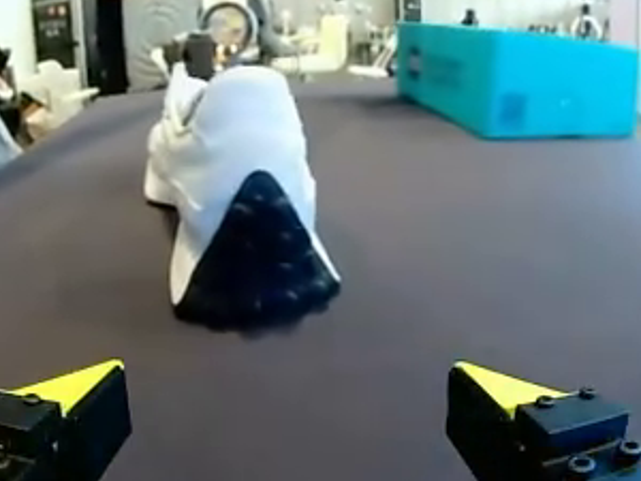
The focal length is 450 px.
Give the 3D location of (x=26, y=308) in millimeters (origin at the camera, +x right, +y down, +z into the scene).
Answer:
(-175, 45, 228)

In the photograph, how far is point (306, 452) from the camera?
0.157m

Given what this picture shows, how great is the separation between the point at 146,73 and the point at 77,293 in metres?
3.224

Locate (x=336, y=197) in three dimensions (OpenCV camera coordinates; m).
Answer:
(0.013, -0.035, 0.374)

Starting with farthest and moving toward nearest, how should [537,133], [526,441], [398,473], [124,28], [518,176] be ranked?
[124,28]
[537,133]
[518,176]
[398,473]
[526,441]

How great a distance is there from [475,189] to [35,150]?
58.0 cm

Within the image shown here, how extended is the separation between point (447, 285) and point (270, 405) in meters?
0.129

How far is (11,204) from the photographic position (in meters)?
0.370

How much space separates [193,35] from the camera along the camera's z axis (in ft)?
8.162

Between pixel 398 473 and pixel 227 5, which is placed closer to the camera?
pixel 398 473

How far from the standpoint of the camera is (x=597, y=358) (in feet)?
0.626

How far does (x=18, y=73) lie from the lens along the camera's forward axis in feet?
11.260

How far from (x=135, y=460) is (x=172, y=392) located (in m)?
0.039

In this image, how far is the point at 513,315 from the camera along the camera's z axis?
0.227m

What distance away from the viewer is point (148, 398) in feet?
0.584

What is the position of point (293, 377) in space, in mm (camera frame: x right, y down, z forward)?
(-11, 61, 194)

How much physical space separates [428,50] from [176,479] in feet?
2.270

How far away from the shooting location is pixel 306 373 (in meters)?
0.197

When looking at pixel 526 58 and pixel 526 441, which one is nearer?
pixel 526 441

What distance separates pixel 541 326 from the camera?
218mm

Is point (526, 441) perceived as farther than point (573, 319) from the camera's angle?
No

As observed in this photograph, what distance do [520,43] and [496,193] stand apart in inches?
9.60

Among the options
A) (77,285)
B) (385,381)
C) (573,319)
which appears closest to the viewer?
(385,381)
